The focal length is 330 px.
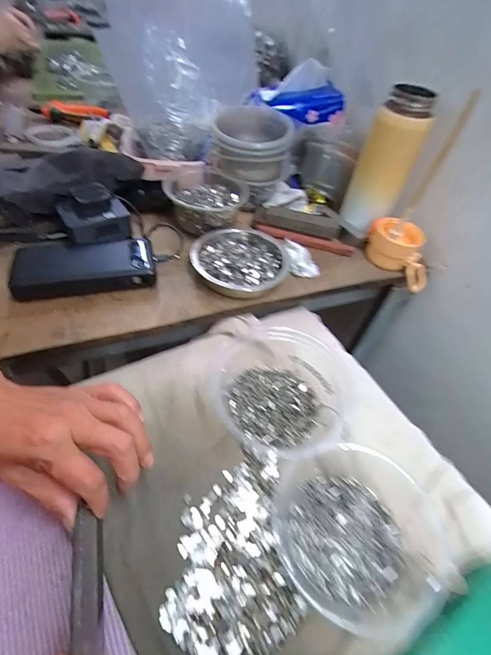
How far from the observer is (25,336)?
1.127 feet

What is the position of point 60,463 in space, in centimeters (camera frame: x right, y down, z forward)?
(-11.9, 8.8, 21.4)

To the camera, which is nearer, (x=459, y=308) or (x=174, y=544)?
(x=174, y=544)

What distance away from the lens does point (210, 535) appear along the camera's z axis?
0.870 feet

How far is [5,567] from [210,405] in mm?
196

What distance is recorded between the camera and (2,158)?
0.539 meters

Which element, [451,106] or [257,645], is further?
[451,106]

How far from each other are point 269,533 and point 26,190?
48.3 cm

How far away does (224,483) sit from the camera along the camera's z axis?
29.5 cm

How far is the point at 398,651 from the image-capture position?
212 millimetres

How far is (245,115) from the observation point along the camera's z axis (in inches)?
21.19

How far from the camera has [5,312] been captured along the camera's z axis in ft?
1.188

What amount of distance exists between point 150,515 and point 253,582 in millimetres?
95

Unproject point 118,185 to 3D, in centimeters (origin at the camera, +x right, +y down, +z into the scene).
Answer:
(-18.4, -20.5, 48.3)

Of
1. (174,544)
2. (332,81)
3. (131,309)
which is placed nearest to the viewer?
(174,544)

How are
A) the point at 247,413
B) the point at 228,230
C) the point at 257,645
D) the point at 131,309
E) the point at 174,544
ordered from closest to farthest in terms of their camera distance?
the point at 257,645 < the point at 174,544 < the point at 247,413 < the point at 131,309 < the point at 228,230

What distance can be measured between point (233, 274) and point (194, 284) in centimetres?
5.8

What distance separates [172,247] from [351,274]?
257 millimetres

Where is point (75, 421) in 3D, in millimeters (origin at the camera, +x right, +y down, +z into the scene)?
(-118, 65, 230)

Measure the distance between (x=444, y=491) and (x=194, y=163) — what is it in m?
0.534

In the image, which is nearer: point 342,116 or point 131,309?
point 131,309

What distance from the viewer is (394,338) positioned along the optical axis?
575 millimetres

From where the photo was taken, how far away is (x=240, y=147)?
456mm
